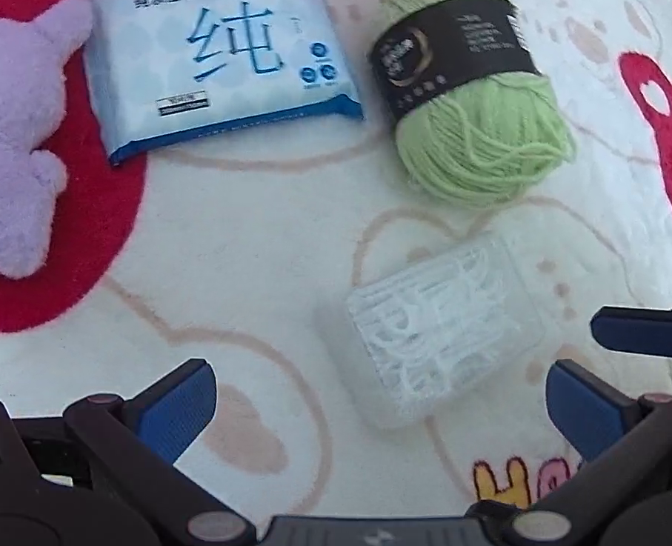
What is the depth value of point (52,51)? 181 millimetres
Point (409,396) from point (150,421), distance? 130 millimetres
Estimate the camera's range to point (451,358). 227 millimetres
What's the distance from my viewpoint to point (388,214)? 259 millimetres
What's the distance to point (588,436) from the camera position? 110 millimetres
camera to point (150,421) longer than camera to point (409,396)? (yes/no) no
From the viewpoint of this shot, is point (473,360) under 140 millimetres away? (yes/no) no
